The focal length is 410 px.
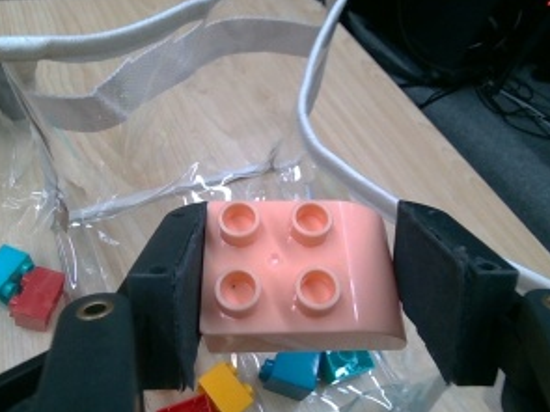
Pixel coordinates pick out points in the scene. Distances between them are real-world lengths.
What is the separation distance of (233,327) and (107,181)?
301mm

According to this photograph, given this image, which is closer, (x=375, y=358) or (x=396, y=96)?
(x=375, y=358)

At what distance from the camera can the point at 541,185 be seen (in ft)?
4.91

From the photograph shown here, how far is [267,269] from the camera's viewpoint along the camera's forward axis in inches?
3.61

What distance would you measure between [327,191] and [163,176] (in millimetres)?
154

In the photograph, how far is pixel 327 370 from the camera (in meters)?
0.28

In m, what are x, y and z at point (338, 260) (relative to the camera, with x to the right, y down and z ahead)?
(0.015, 0.012, 0.094)

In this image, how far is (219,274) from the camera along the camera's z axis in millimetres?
91

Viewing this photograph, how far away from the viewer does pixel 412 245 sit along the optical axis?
0.292ft

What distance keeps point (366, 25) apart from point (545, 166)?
90.0 cm

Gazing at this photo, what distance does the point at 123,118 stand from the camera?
0.20m

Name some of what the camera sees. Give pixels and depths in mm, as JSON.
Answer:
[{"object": "pink four-stud brick", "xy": [295, 267], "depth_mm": 92}, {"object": "red brick", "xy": [38, 301], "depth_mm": 250}]

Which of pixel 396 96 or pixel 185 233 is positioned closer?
pixel 185 233

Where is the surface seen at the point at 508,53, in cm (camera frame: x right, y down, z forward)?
(96.3, -63.3, 167.5)

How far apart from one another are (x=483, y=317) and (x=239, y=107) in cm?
39.3

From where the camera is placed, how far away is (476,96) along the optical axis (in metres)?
1.75

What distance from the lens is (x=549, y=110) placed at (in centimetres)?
179.0

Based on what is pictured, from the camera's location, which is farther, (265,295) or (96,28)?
(96,28)
